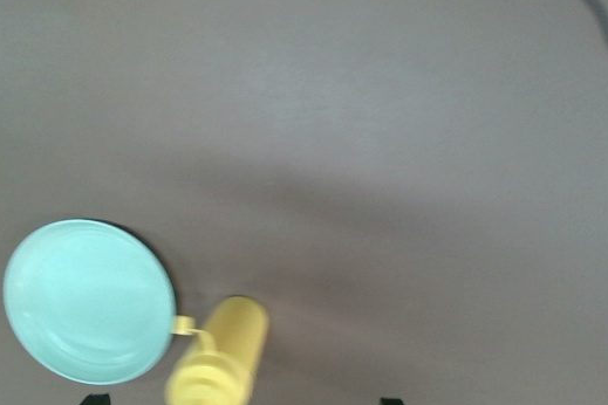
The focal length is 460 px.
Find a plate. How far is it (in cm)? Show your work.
Location: (87, 293)
Edges: (3, 289), (174, 314)
Size in pixels = sqrt((174 - 3)**2 + (314 - 289)**2) = 173 px
Physical size ~ 20.0 cm
Distance from the camera = focal length * physical size / size in pixels = 460 * 20.0 / 173 = 53.2 cm
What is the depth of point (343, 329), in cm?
51.8
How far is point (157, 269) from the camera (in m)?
0.504
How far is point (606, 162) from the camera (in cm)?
45.4
